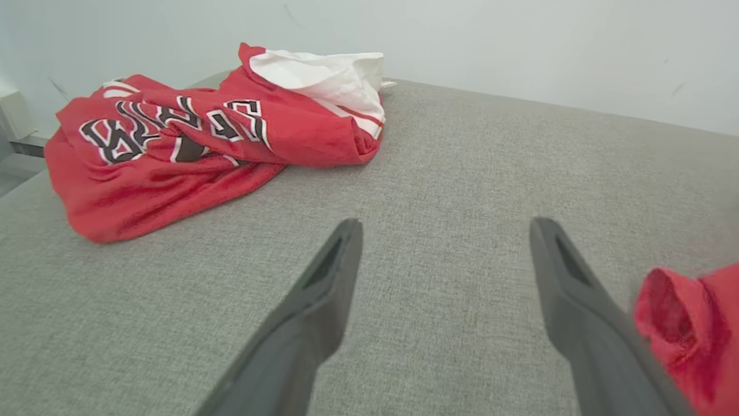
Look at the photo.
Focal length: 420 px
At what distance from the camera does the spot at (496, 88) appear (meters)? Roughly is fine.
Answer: 0.63 m
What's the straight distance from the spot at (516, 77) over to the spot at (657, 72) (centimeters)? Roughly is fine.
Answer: 21 cm
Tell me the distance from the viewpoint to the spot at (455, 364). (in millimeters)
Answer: 192 mm
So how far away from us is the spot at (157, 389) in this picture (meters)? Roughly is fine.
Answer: 0.20 m
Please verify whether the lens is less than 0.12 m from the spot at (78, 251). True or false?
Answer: false
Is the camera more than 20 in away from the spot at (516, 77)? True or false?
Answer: true
